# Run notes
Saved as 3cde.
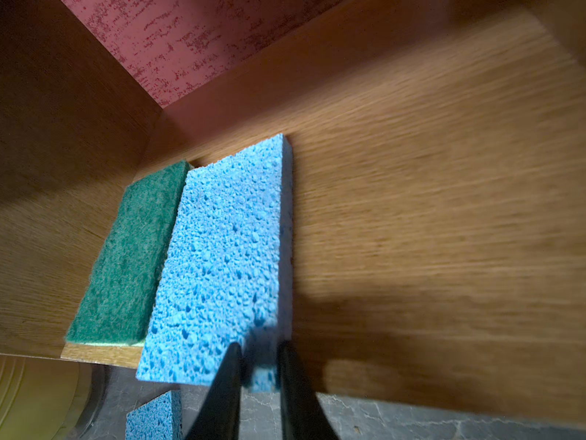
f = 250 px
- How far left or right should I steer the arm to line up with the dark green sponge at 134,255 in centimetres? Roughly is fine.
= left 7
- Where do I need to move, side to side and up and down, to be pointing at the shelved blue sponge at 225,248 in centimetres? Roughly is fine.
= left 1; up 2
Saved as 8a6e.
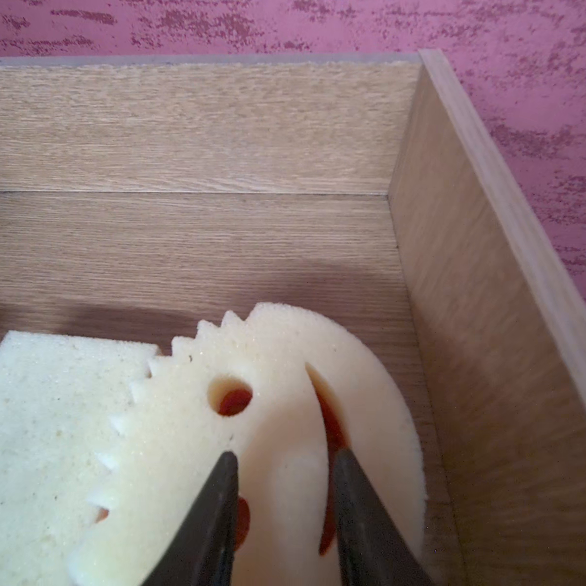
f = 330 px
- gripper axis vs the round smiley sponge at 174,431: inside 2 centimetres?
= no
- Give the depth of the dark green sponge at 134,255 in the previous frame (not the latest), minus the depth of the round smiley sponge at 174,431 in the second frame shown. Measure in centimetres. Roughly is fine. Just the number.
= 5
